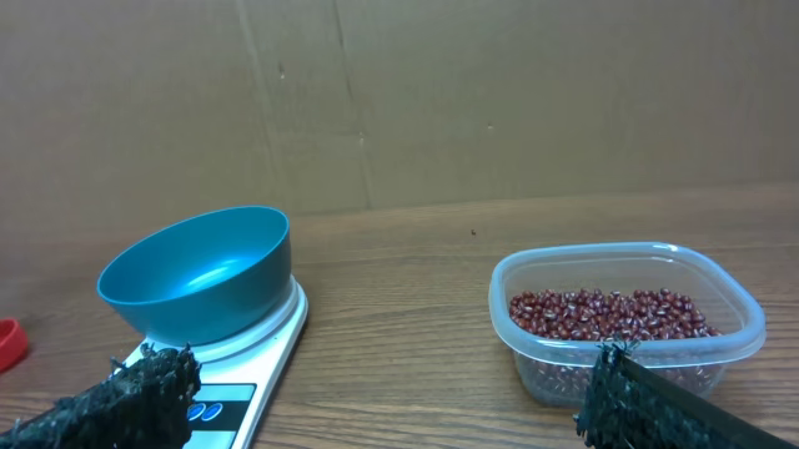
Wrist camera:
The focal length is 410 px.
Prompt: If the hand keeps moving straight where it points, how far until the fingertips are level with the teal-blue bowl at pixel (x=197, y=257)? A rough figure will do.
Response: 31 cm

Prompt: In this image, is the white scale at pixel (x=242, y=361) less than 12 cm from the tips of the fingers?
Response: no

Prompt: Which way, and how far, should the hand shift sideways to be centered on the teal-blue bowl? A rough figure will do.
Response: left 22 cm

